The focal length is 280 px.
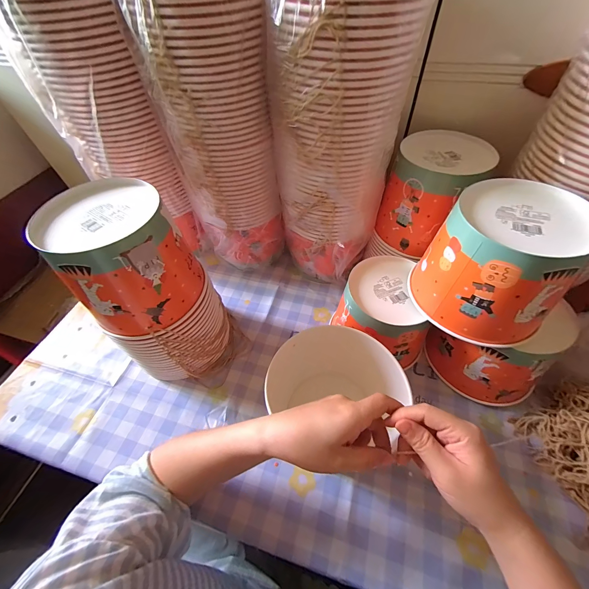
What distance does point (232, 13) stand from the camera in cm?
28.4

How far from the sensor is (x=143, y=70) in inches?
13.33

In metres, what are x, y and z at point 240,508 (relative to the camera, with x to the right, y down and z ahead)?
(-0.070, 0.279, 0.361)

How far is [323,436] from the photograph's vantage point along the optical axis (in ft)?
0.755

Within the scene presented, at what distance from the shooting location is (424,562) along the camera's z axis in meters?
0.328

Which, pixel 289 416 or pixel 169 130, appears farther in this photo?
pixel 169 130

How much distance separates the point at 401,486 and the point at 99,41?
681mm

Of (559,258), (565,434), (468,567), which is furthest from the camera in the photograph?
(565,434)

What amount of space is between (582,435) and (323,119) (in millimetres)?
511

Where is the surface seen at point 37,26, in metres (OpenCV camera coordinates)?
(-0.294, -0.307, 0.316)

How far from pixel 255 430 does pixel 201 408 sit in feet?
0.733

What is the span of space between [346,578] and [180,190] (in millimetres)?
612

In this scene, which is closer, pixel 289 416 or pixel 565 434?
pixel 289 416

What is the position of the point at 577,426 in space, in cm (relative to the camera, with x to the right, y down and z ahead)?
(37.1, 17.3, 36.2)

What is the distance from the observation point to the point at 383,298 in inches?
15.97

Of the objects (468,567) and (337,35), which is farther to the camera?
(468,567)

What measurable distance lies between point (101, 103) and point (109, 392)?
1.419 feet

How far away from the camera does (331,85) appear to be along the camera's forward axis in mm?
291

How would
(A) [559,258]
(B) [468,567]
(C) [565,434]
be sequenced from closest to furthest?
(A) [559,258], (B) [468,567], (C) [565,434]

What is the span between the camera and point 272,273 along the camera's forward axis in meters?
0.607

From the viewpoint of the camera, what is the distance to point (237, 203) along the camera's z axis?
462 mm

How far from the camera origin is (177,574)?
0.273 meters

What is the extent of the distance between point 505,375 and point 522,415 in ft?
0.339
